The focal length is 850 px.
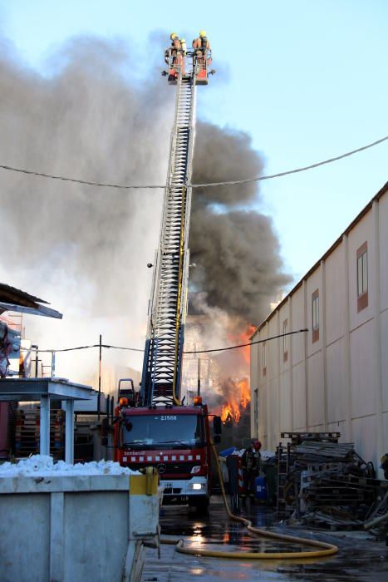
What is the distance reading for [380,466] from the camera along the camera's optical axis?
54.6 ft

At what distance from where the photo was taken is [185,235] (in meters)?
24.0

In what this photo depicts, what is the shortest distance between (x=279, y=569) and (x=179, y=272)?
1424 cm

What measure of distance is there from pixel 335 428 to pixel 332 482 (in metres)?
5.88

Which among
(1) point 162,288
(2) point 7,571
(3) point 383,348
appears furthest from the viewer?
(1) point 162,288

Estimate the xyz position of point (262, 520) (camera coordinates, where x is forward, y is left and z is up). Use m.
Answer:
(16.23, -1.31, -4.41)

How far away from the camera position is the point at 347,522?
14555mm

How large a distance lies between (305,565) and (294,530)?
4.85 m

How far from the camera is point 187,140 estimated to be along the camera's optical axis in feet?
95.1

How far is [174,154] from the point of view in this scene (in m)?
28.3

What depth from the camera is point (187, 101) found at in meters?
31.9

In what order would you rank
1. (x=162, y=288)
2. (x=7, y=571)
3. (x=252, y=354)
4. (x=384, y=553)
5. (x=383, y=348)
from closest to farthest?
(x=7, y=571) < (x=384, y=553) < (x=383, y=348) < (x=162, y=288) < (x=252, y=354)

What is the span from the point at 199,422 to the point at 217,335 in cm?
3288

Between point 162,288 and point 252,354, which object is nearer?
point 162,288

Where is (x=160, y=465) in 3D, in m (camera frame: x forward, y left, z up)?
(16.20, 0.64, -3.33)

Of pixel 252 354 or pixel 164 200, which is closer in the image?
pixel 164 200

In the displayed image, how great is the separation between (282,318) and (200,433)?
15502 mm

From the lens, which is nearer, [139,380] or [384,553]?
[384,553]

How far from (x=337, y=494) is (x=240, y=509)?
4.10 metres

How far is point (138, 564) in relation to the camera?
627cm

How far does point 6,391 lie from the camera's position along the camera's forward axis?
1130 cm

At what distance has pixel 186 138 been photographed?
95.7 feet

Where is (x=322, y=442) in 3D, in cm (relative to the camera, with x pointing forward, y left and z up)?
(1792, -273, -321)
